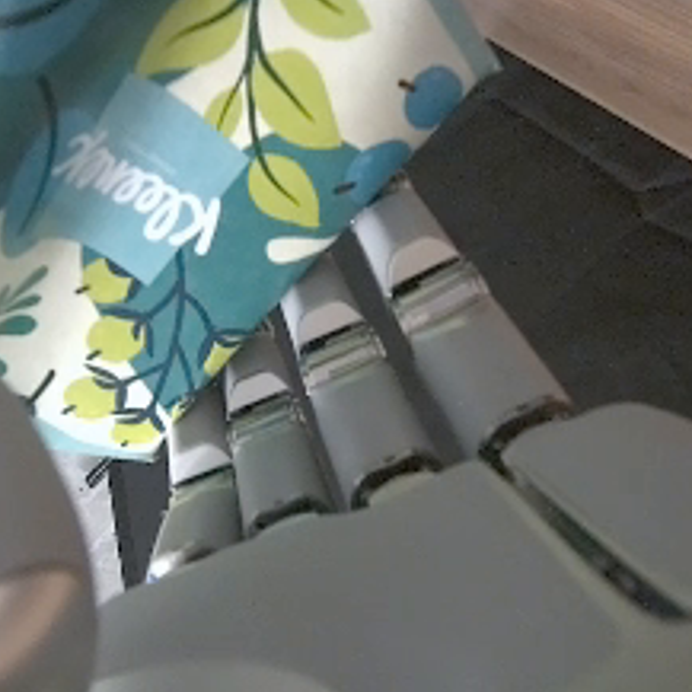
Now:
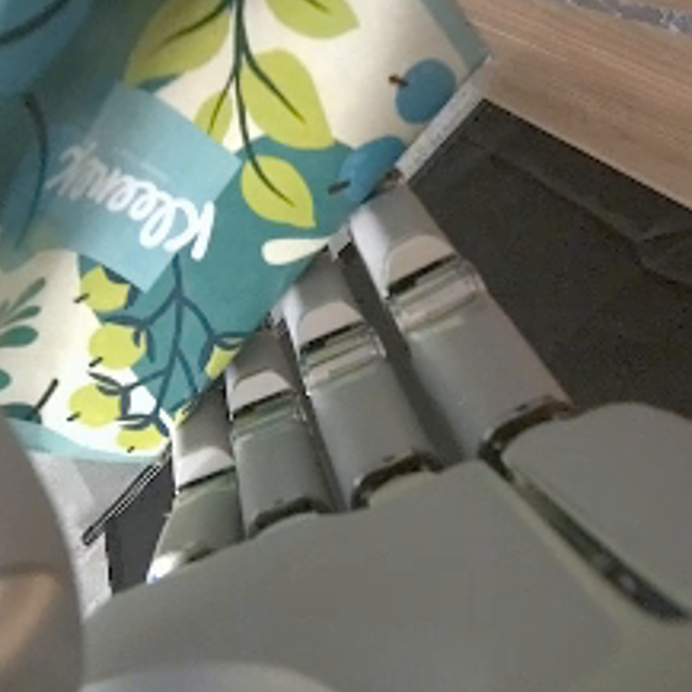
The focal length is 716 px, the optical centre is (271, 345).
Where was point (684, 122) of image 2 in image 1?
[690, 78]
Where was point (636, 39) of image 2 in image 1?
out of view
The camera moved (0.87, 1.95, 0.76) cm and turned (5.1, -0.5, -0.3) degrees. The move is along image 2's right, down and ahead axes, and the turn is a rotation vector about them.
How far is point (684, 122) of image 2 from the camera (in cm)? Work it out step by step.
Match in image 1: (690, 78)
Lens distortion: small, but non-square pixels can throw off triangulation
Depth ≈ 53.5 cm
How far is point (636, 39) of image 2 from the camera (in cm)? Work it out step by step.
Match in image 1: out of view, so can't triangulate
Depth ≈ 49.5 cm
